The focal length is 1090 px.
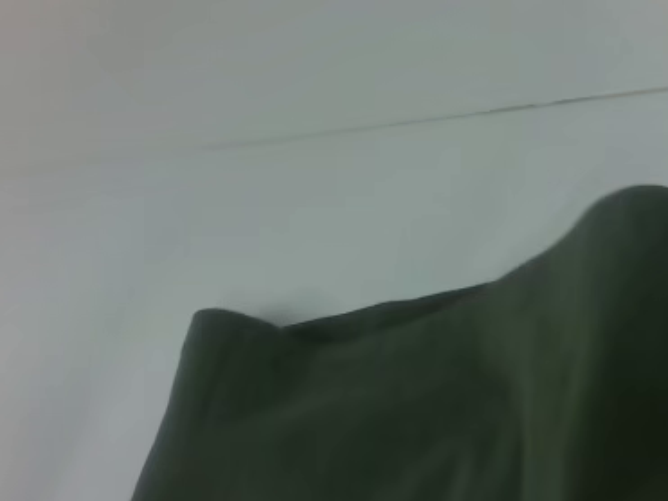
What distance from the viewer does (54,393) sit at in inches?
19.28

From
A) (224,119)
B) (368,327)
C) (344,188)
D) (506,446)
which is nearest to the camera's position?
(506,446)

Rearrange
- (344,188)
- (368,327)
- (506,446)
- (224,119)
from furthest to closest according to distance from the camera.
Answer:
(224,119)
(344,188)
(368,327)
(506,446)

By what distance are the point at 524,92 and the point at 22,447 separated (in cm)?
26.3

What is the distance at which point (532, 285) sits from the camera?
1.183ft

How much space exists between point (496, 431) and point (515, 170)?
0.11m

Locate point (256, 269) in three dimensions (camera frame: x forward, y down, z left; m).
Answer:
(0.456, 0.008, 0.032)

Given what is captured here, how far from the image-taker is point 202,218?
0.50 metres

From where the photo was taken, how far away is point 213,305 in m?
0.46

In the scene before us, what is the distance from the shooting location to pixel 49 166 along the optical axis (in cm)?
60.8

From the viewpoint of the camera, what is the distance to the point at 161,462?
42.0cm

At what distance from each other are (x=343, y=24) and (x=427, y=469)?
0.811 ft

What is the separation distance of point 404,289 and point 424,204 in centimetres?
3.8

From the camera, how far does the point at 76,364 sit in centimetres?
49.3

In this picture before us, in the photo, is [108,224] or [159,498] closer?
[159,498]

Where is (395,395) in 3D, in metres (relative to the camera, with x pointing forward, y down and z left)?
(0.370, 0.050, -0.021)

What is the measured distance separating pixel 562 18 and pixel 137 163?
0.23 metres

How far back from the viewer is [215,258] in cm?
47.6

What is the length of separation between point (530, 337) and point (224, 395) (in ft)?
0.43

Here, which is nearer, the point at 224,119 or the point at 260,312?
the point at 260,312

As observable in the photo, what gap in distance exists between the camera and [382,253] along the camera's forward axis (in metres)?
0.42

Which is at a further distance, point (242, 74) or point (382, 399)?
point (242, 74)

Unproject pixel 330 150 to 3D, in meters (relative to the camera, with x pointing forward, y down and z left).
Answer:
(0.471, -0.043, 0.001)
